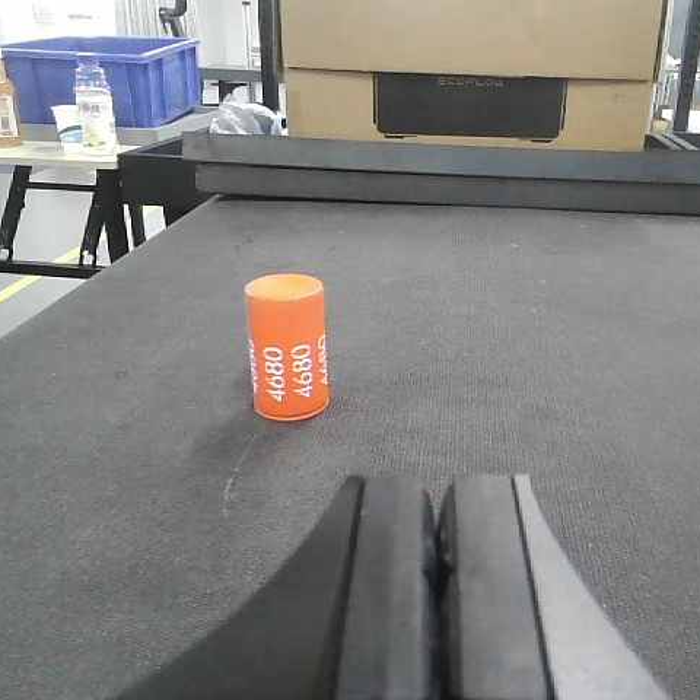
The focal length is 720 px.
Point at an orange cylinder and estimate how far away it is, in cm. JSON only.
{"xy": [286, 321], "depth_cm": 41.1}
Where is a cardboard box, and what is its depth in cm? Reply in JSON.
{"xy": [467, 110], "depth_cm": 93.0}
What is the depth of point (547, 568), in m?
0.088
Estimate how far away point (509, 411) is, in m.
0.457
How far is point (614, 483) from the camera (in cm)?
39.2
